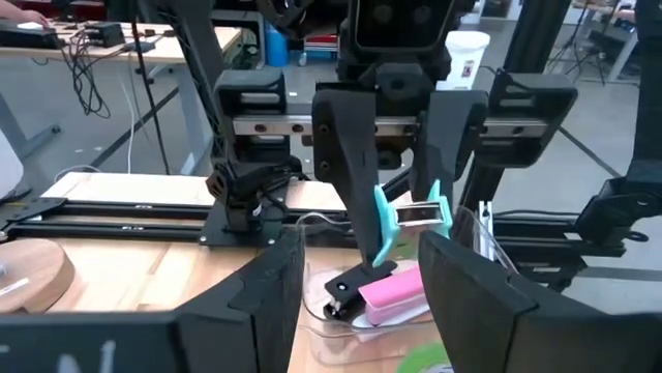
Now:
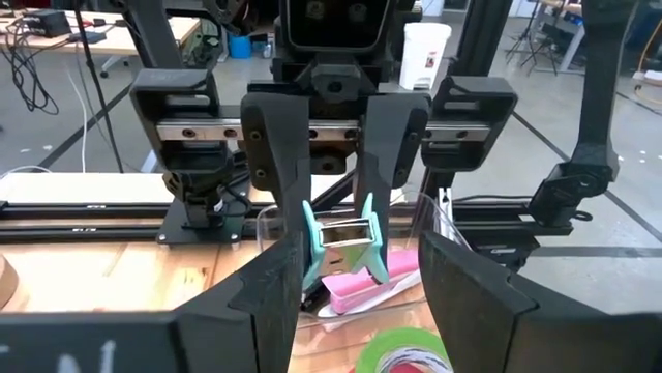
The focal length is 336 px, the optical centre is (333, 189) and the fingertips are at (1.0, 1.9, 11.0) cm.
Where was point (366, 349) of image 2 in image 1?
[402, 363]
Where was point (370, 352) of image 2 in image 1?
[407, 367]
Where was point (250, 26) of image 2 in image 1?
[307, 29]
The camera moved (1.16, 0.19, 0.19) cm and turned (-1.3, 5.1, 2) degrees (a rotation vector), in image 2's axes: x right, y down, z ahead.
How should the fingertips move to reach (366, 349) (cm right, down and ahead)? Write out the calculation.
Match in image 1: (402, 363)
Lens distortion: small, but the point shifts too little to triangulate reliably
Depth by eye ≈ 33.5 cm
Right of the camera = (x − centre x) × depth ÷ focal length = (366 − 333) × 33.5 ÷ 336 = 3.3 cm
Down from the camera = (y − centre y) × depth ÷ focal length = (349 − 189) × 33.5 ÷ 336 = 16.0 cm
From the fingertips = (right, down, depth) − fingertips = (3.3, 16.0, 33.5) − (1.0, 1.9, 11.0) = (2.3, 14.1, 22.5) cm
Between the fingers? no
